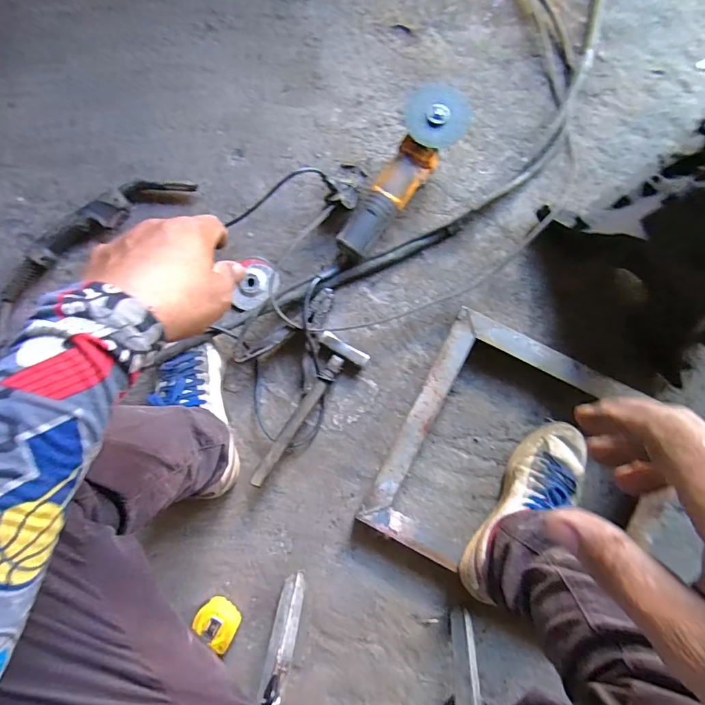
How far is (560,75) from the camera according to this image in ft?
2.491

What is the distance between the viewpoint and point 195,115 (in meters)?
0.765

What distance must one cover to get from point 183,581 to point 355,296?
0.530m

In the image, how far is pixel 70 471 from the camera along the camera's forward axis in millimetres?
209

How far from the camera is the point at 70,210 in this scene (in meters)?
0.745

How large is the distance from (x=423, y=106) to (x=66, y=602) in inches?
28.58

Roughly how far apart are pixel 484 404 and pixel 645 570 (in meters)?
0.544

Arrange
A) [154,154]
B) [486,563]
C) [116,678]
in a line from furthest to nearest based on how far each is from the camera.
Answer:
[154,154] → [486,563] → [116,678]

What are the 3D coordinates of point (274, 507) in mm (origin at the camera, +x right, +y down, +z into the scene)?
(-125, 250, 687)

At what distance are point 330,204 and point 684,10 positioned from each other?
755 mm

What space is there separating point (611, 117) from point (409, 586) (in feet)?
2.845

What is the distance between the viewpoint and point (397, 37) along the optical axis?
775 mm

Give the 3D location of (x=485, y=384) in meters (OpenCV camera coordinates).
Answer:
(0.216, 0.053, 0.696)

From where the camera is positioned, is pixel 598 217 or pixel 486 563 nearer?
pixel 486 563

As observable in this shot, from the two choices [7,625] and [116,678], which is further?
[116,678]

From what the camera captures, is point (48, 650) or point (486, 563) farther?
point (486, 563)

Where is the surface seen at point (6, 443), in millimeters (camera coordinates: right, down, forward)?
(-152, 40, 188)

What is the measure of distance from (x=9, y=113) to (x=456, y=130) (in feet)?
2.579

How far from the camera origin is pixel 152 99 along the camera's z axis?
2.512 ft

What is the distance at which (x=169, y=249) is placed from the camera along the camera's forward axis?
25.6 centimetres

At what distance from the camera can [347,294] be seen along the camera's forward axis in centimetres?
71.8

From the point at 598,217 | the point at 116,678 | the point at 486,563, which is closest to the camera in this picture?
the point at 116,678

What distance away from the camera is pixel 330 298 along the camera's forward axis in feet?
2.298
